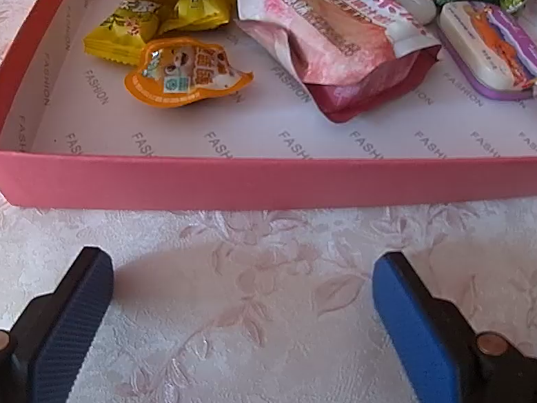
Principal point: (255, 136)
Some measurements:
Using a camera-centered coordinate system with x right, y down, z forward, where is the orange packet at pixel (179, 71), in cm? -2.2, -2.6, 14.7
